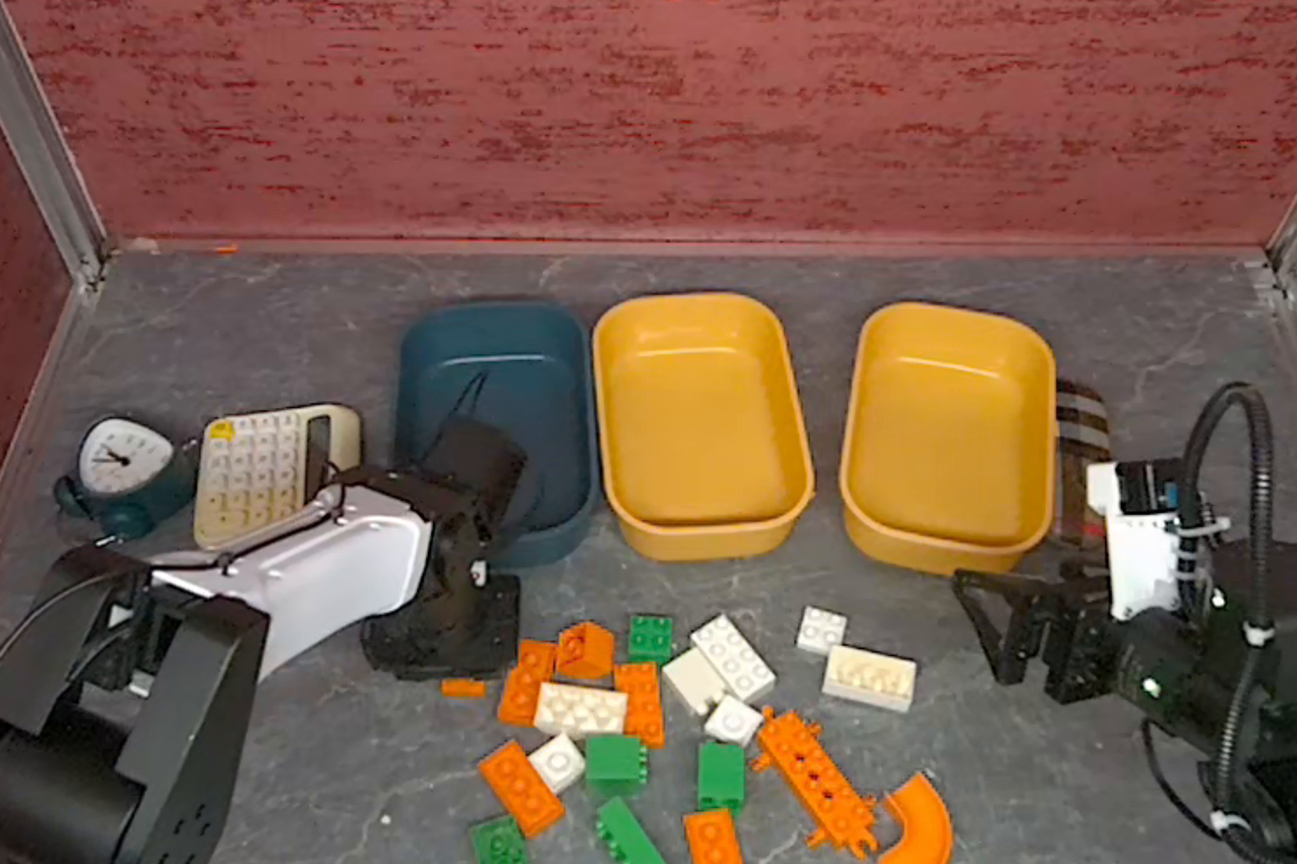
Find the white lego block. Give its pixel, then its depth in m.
(692, 671), 0.944 m
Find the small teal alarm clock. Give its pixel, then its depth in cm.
(126, 480), 101.9 cm
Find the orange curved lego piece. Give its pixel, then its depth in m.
(919, 859), 0.861 m
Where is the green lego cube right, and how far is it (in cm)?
(720, 772), 87.9 cm
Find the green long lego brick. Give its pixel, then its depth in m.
(634, 849), 0.846 m
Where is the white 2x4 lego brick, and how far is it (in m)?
(720, 658), 0.948 m
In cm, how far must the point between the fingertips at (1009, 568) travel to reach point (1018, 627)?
10.3
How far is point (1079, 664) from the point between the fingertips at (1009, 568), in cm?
10.6
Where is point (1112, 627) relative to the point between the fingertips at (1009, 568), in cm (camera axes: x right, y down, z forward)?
3.0, 1.9, -10.1
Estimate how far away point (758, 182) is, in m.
1.224
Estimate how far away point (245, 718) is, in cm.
52.1
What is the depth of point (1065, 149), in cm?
119.2
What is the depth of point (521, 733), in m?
0.920
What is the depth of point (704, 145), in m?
1.187
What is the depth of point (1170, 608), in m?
0.747
